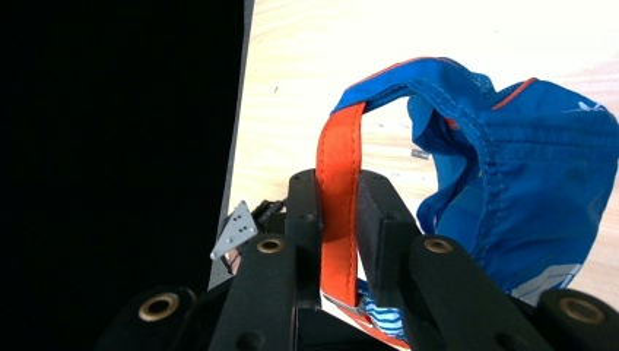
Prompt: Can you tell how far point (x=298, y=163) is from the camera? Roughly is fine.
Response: 59 cm

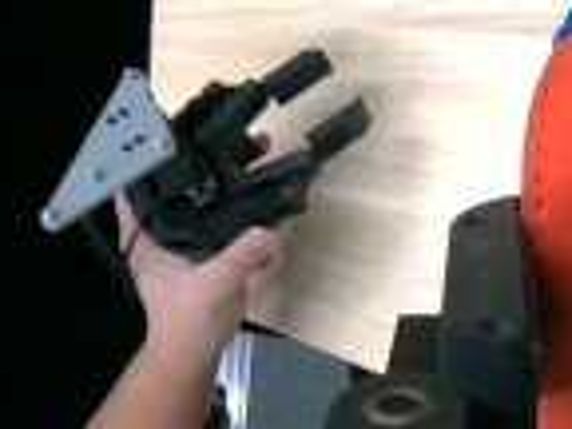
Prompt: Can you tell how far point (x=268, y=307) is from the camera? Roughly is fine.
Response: 64 cm

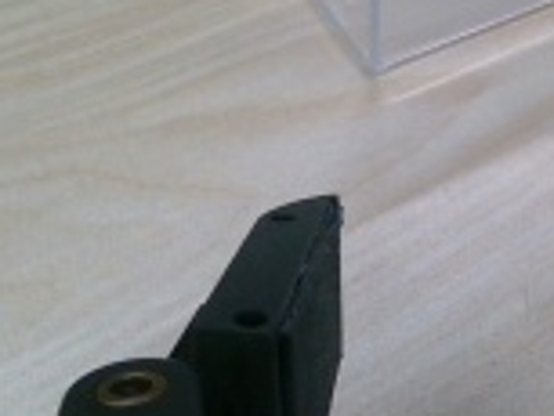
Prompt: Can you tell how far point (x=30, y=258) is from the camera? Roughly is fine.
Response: 16 cm

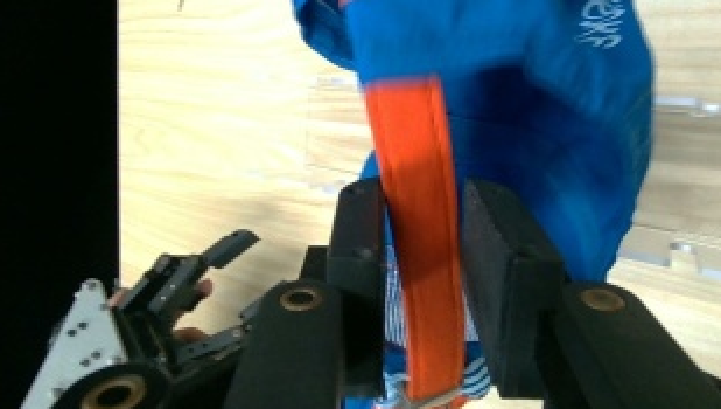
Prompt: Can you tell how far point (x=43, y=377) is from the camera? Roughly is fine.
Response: 29 cm

